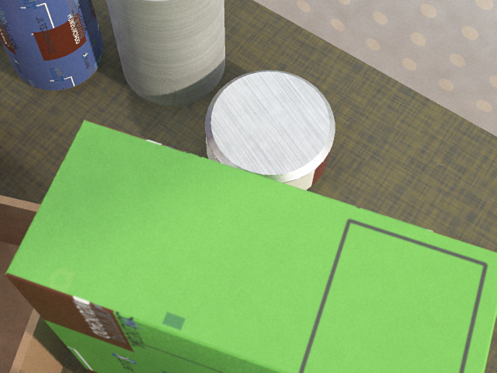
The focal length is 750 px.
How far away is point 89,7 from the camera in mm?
494

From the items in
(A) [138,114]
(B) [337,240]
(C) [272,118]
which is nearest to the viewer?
(B) [337,240]

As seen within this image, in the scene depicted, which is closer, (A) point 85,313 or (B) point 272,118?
(A) point 85,313

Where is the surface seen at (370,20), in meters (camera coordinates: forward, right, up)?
(0.797, 0.129, 0.175)

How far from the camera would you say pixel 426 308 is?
25.1cm

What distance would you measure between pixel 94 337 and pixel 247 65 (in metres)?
0.29

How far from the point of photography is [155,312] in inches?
9.81

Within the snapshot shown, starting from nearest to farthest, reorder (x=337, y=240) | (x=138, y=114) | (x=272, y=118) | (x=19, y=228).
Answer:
(x=337, y=240)
(x=19, y=228)
(x=272, y=118)
(x=138, y=114)

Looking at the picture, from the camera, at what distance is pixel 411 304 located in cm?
25.2

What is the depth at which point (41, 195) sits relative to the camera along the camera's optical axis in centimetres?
50.1

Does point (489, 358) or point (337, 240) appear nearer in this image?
point (337, 240)

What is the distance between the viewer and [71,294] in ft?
0.82

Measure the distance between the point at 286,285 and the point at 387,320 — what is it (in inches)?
1.39

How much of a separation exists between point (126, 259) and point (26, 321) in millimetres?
233

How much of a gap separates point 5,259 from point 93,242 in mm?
243

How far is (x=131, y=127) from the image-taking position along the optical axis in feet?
1.72

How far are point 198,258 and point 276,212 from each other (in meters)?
0.03

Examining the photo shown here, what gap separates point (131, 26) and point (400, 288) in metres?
0.27

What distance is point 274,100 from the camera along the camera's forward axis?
0.49 meters

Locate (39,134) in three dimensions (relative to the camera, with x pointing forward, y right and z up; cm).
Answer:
(52.1, -14.4, 3.6)

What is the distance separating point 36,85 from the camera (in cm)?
52.7

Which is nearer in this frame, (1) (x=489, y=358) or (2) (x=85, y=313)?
(2) (x=85, y=313)

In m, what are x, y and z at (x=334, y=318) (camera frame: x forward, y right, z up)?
(0.249, 0.028, -0.044)
